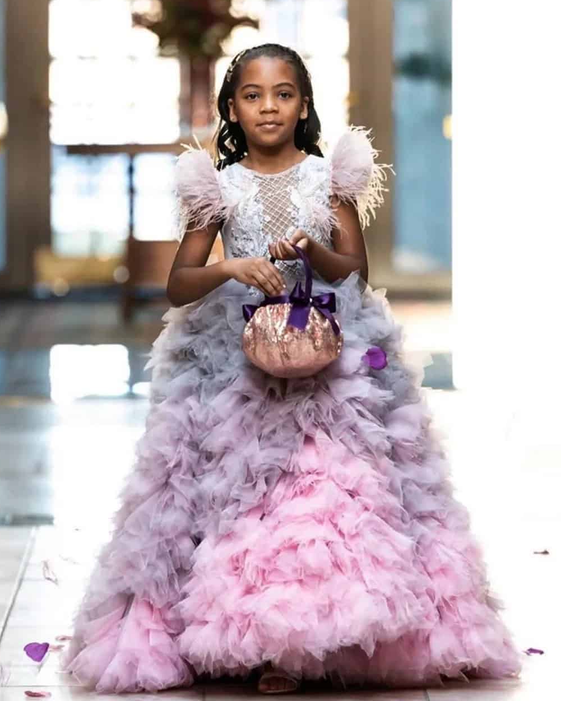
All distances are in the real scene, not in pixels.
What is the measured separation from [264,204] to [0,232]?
11.8m

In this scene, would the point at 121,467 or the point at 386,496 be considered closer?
the point at 386,496

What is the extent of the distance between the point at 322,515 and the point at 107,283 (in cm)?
1212

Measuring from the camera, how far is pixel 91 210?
16043mm

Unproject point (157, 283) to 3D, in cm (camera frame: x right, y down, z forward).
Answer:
(-72, -39, 1428)

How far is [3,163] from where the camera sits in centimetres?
1596

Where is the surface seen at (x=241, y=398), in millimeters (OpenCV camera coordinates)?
(-66, 82, 4195)

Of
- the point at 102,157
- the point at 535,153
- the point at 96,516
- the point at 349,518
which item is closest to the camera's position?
the point at 349,518

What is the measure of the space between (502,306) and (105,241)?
8.32 m

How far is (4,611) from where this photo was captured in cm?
499

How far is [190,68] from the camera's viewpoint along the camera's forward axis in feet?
48.1

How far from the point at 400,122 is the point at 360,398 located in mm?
12084

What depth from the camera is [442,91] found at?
1613 cm

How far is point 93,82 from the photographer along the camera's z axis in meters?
16.0

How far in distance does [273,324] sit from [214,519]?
1.17ft

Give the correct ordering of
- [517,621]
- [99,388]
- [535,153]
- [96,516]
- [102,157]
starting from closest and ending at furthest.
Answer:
[517,621] → [96,516] → [535,153] → [99,388] → [102,157]

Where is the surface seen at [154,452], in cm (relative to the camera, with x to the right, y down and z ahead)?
(-22, 17, 421)

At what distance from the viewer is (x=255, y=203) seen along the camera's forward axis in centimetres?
435

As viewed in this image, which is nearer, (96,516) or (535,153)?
(96,516)

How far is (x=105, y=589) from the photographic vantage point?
418cm

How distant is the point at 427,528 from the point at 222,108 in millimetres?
861

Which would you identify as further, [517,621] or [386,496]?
[517,621]

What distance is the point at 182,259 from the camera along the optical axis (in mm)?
4352
